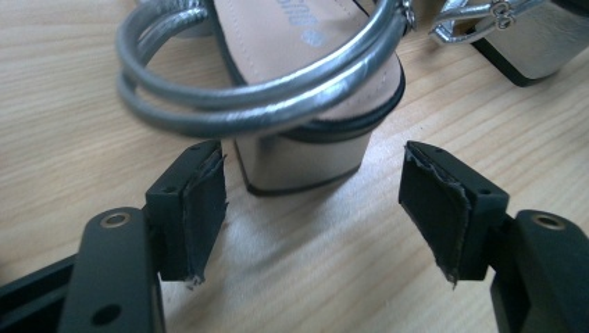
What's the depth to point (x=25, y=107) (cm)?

About 12.1cm

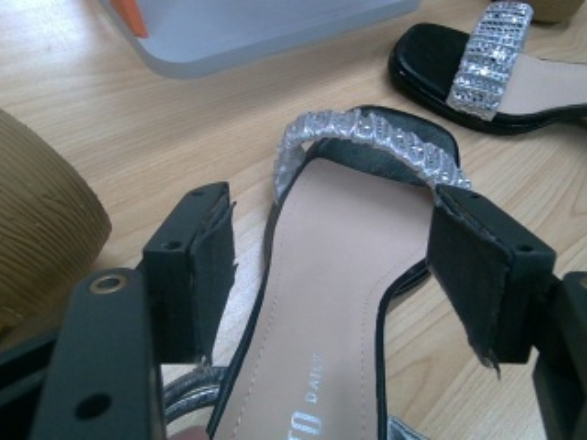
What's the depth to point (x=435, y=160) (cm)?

About 18.0cm

